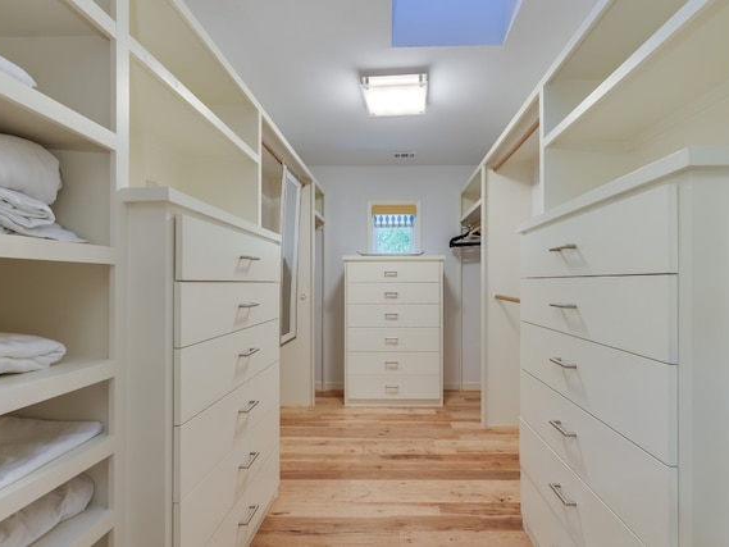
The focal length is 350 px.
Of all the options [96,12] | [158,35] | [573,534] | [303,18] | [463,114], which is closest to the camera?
[96,12]

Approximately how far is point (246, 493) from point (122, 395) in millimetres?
627

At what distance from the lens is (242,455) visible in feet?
3.93

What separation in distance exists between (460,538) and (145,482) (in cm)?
114

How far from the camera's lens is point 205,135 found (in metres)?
1.48

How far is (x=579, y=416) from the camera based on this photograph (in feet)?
2.97

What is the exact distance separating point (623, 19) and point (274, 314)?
160 centimetres

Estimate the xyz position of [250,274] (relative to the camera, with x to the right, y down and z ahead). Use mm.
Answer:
(-399, 5, 1254)

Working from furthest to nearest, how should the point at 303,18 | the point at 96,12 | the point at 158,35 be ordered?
the point at 303,18 > the point at 158,35 > the point at 96,12

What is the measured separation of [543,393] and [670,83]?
40.9 inches

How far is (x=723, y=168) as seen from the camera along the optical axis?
593mm

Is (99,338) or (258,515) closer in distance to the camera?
(99,338)

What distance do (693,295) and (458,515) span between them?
52.0 inches

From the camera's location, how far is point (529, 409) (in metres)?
1.24

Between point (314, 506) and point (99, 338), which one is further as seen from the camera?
point (314, 506)

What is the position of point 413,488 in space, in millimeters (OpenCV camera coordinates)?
(233, 1021, 1660)

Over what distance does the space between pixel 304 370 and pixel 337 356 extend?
562 mm

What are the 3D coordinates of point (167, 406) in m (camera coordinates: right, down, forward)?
(-0.46, 0.31, 0.84)

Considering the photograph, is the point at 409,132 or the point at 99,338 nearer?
the point at 99,338

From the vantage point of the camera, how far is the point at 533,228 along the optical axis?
4.02ft

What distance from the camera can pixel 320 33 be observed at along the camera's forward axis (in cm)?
155

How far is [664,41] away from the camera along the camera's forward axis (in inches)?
31.5

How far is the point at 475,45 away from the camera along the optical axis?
158 cm
